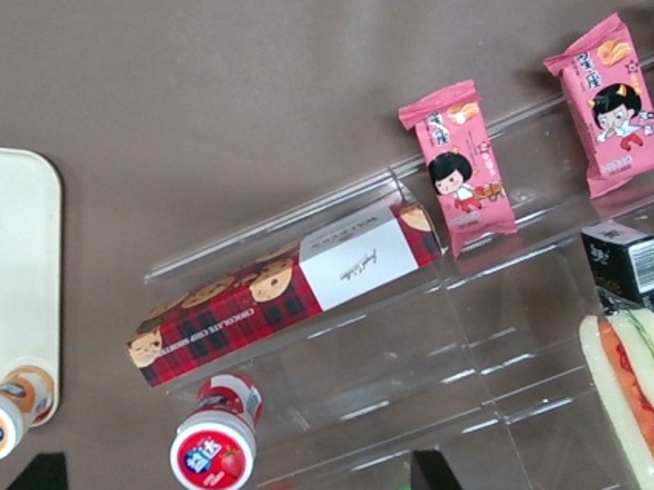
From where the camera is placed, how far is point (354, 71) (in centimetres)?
49.5

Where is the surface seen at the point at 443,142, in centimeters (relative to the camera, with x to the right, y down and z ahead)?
(8.5, -7.5, 44.3)

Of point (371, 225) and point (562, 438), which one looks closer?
point (371, 225)

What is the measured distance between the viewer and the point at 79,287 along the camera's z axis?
1.748 feet

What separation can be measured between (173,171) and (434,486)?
1.433 ft

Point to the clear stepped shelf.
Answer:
[430, 362]

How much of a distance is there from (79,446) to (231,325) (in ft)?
0.860

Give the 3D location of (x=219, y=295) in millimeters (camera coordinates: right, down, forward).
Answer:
(-80, 37, 433)

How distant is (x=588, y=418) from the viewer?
545 millimetres

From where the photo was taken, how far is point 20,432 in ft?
1.584

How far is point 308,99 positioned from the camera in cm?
50.0

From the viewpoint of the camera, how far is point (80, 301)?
0.535m

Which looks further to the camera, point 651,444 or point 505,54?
point 505,54

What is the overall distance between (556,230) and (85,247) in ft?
1.345

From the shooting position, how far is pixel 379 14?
487 mm

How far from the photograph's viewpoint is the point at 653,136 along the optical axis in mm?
442

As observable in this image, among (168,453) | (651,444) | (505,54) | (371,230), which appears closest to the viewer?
(651,444)

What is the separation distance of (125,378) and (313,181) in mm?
257
